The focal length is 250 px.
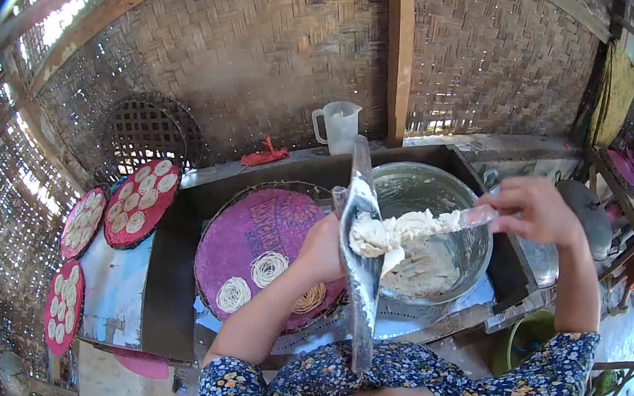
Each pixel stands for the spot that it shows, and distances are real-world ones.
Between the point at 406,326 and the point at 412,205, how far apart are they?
0.400 metres

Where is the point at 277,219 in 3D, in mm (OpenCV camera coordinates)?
(-93, 50, 577)

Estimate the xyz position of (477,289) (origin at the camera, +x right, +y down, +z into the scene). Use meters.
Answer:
(0.474, 0.268, 0.574)

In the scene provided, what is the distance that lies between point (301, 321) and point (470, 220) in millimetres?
343

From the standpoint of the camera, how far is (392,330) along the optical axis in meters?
0.558

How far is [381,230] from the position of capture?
0.816ft

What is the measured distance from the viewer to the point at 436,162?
77.7cm

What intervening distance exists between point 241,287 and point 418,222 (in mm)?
385

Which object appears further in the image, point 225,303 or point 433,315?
point 433,315

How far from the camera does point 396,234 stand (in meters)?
0.245

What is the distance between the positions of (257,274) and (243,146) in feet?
1.790

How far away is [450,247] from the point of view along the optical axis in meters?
0.677

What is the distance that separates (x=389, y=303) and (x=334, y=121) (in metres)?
0.598

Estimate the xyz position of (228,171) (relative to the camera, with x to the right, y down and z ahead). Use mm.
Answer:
(-339, -104, 894)

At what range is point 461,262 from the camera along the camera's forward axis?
2.006 ft

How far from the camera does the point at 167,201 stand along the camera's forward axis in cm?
60.5

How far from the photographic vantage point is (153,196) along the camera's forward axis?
0.623m

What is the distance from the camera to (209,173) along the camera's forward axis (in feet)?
2.955

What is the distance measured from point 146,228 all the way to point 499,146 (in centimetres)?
131.1
